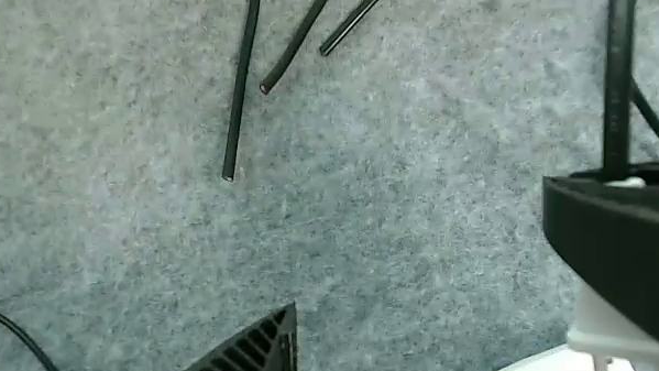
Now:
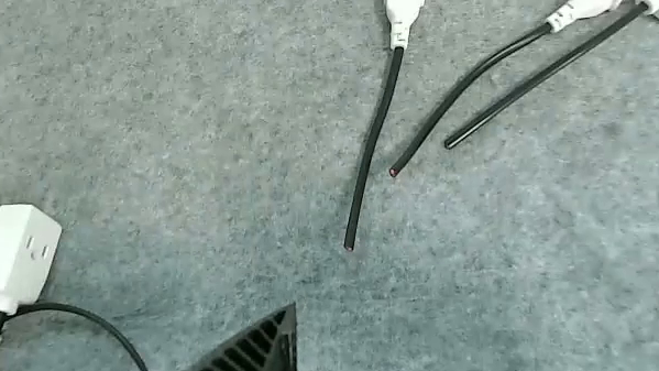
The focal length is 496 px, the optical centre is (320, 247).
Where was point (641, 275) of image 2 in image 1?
[538, 153]
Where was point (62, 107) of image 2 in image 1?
out of view
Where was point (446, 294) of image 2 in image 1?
[342, 210]
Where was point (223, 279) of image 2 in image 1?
[108, 238]
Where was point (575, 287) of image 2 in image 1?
[473, 178]
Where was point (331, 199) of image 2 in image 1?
[210, 132]
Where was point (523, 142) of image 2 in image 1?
[401, 35]
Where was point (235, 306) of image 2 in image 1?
[125, 264]
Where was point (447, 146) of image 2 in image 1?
[323, 54]
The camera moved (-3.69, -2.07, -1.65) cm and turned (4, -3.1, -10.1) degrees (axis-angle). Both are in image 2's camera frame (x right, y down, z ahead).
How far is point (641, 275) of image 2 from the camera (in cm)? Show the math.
Same point in image 1: (538, 153)
Lens distortion: small
Corrected for the turn = (538, 153) rotated by (-4, 3.1, 10.1) degrees = (579, 229)
Shift in x = 579 − 641 = -62 px
Pixels from centre = 579 − 320 = 259 px
Depth = (focal length × move right − pixels from centre × move ahead) ÷ shift = (496 × (-3.69) − 259 × (-1.65)) ÷ (-62) = (-1830.24 − (-427.35)) ÷ (-62) = -1402.89 ÷ (-62) = 22.6 cm
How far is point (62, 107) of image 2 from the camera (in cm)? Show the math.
Same point in image 1: out of view, so can't triangulate
Depth ≈ 30.9 cm
